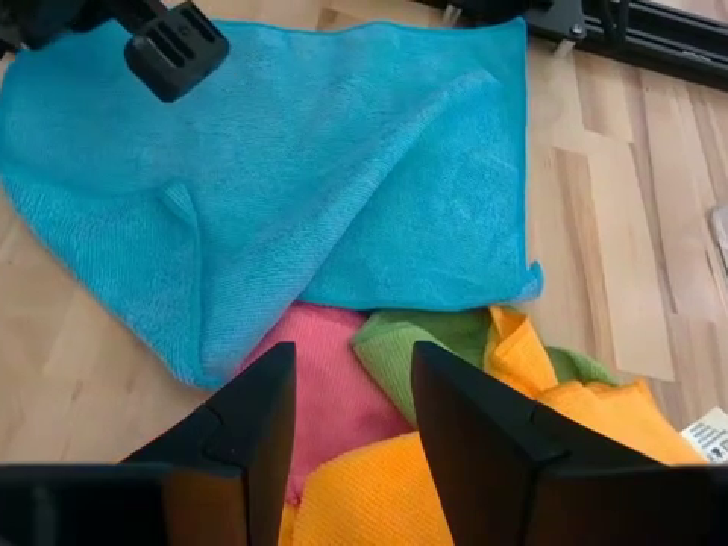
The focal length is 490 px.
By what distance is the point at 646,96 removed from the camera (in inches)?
18.35

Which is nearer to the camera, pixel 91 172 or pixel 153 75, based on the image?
pixel 153 75

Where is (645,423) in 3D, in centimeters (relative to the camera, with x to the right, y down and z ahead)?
(13.4, 7.2, 24.7)

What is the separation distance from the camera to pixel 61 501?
0.106 ft

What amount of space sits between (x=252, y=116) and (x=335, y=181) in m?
0.08

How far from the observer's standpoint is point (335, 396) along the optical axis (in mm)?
241

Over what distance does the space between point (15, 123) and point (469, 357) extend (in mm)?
302

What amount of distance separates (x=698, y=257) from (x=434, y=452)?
381 millimetres

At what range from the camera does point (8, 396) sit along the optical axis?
0.714 feet

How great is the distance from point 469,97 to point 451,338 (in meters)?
0.20

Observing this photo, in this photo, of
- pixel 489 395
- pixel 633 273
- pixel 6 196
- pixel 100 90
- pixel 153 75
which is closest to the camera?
pixel 489 395

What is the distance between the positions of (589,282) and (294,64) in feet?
0.86

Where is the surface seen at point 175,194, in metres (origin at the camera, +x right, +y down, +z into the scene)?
(-0.114, -0.047, 0.286)

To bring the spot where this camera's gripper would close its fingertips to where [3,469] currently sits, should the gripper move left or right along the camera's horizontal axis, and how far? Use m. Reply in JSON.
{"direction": "left", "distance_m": 0.025}

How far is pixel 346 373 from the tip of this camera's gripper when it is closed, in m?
0.14

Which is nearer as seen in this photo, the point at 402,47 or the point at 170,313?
the point at 170,313

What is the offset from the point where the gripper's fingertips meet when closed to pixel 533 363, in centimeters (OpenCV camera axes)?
(8.2, 2.5, 13.8)

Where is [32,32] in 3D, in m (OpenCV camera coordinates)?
(-0.193, -0.140, 0.267)

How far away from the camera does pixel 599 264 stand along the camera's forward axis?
0.36 m

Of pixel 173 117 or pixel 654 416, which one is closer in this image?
pixel 654 416

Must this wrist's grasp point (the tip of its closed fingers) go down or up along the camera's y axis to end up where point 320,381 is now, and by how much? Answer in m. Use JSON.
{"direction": "down", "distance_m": 0.035}

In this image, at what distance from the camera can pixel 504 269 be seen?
0.32 metres

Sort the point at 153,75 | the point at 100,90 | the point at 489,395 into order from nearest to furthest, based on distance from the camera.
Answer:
the point at 489,395, the point at 153,75, the point at 100,90

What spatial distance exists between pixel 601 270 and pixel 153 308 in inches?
11.63

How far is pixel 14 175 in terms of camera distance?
26.4cm

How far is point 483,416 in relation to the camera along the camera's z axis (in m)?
0.07

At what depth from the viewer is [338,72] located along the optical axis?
0.37 m
